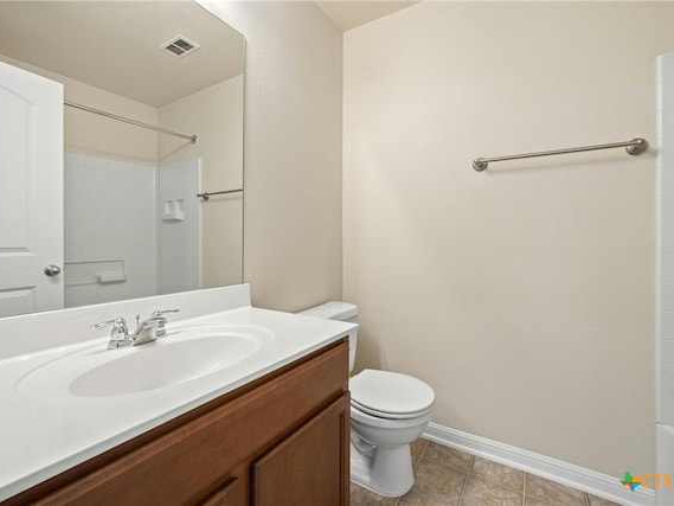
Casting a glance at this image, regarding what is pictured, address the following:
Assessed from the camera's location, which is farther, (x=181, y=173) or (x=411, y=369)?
(x=411, y=369)

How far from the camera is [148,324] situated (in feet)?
2.97

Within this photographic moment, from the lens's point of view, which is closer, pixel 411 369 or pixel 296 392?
pixel 296 392

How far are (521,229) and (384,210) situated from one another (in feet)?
2.30

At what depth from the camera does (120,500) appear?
1.55 ft

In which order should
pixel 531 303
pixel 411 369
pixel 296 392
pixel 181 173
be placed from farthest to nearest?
pixel 411 369
pixel 531 303
pixel 181 173
pixel 296 392

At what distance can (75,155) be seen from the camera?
2.93 feet

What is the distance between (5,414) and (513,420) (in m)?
1.77

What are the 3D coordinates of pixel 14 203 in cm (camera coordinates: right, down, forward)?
(-78, -12, 79)

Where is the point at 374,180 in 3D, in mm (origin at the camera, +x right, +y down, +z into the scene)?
(225, -422, 1869)

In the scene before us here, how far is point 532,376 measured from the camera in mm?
1455

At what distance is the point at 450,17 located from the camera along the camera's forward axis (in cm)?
161

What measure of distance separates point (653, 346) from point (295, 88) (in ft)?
6.27

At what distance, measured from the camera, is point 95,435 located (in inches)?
18.2

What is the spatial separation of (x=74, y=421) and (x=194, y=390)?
0.17 metres

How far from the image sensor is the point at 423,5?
5.52 ft

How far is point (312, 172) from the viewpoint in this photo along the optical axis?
1.72 metres

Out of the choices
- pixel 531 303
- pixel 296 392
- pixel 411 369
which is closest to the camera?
pixel 296 392

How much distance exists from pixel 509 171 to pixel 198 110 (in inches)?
53.6

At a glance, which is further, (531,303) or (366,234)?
(366,234)

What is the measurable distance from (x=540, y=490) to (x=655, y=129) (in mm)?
1540

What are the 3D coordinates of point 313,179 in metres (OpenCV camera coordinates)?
(-0.12, -0.40, 1.73)

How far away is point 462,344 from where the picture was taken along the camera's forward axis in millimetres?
1619
